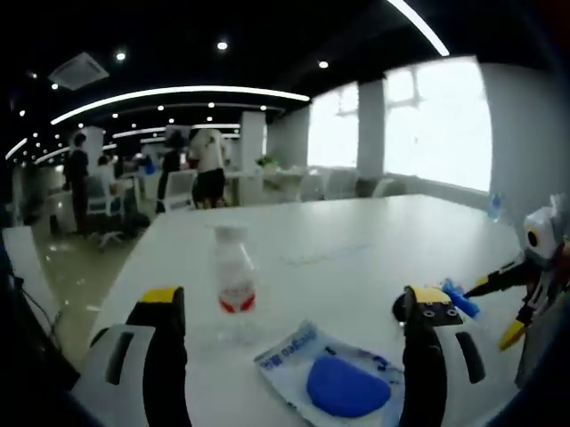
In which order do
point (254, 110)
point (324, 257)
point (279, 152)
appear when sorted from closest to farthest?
point (324, 257), point (254, 110), point (279, 152)

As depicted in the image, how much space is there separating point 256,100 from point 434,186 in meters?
4.811

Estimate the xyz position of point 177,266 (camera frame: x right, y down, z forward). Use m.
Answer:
(-0.282, 0.143, 0.386)

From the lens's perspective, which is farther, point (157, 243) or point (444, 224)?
point (444, 224)

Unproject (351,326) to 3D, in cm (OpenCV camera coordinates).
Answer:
(9.3, 18.9, 25.1)

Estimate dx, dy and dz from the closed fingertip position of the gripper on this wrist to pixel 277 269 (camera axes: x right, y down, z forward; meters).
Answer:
(-0.033, 0.092, 0.295)

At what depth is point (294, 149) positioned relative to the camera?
203.78 inches

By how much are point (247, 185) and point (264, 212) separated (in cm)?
224.5

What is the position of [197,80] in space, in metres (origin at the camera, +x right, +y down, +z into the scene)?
(-2.004, -2.674, 2.915)

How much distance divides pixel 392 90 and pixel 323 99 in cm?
189.7

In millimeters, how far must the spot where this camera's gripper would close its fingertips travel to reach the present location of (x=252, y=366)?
169

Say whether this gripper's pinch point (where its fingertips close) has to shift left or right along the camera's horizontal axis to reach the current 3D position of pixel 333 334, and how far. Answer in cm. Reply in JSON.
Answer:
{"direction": "right", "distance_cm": 6.4}

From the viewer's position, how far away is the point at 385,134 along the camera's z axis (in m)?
2.571

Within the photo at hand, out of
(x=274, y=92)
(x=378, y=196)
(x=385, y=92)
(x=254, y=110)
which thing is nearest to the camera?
(x=378, y=196)

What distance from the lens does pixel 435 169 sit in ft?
6.328

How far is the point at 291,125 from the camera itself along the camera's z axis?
5202mm

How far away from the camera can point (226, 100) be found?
14.143ft

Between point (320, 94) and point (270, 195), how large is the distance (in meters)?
2.821

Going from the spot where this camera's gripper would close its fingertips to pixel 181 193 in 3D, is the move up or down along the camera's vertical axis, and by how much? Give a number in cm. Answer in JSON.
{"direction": "up", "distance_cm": 23.1}

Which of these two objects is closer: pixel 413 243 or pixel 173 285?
pixel 173 285

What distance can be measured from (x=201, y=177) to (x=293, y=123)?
3.672m

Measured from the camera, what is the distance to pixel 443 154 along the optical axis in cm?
179.6

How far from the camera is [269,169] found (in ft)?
10.789

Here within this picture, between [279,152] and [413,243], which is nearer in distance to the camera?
[413,243]

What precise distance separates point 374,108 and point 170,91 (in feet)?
12.886

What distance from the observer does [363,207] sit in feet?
3.430

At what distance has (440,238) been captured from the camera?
1.901 feet
